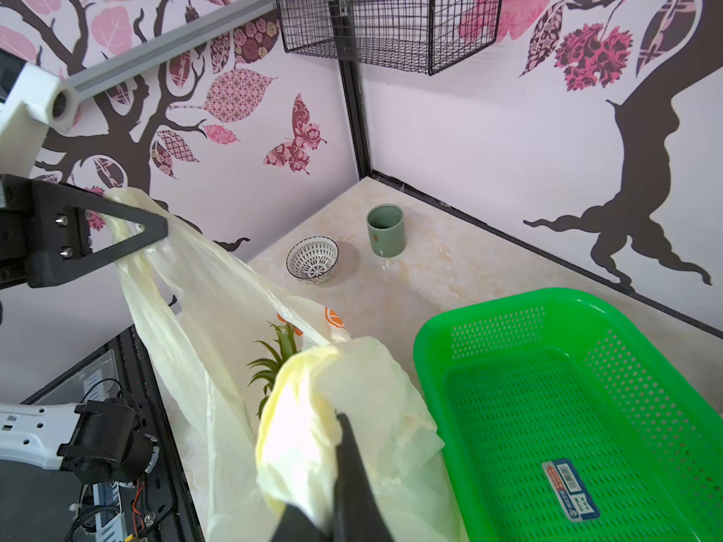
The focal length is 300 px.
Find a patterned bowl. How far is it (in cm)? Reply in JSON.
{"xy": [312, 258], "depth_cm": 69.1}
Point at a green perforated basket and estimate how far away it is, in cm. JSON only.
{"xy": [547, 382], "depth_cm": 44.1}
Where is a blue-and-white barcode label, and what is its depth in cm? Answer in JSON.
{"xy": [574, 497], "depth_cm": 35.6}
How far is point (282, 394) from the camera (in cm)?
8.8
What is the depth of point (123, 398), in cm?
59.4
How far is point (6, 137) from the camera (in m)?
0.196
